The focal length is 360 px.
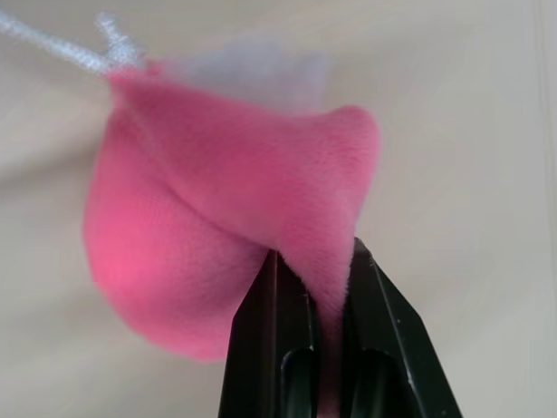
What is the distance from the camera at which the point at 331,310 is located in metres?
0.06

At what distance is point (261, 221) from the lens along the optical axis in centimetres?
7.3

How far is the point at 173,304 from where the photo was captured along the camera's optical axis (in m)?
0.09

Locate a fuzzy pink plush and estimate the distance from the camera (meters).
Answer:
(219, 228), 0.082 meters

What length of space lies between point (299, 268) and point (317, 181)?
0.057ft

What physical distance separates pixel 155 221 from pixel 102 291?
3.1cm

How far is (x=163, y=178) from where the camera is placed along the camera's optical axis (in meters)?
0.08

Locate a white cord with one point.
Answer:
(45, 42)

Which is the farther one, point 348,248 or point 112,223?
point 112,223

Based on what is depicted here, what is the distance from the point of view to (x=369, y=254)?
2.76 inches

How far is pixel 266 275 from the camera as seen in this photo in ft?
0.22

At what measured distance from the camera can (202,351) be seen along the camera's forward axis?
101mm

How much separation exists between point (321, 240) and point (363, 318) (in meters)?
0.01

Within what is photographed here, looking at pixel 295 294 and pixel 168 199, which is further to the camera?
pixel 168 199

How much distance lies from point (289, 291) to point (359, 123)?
4.4 centimetres

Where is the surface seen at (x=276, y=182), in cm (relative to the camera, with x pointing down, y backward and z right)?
(-0.5, -7.3, 0.0)

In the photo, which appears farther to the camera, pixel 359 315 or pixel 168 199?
pixel 168 199

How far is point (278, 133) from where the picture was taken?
3.11 inches

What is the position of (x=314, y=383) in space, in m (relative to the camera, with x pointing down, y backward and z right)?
(0.030, -0.060, 0.006)
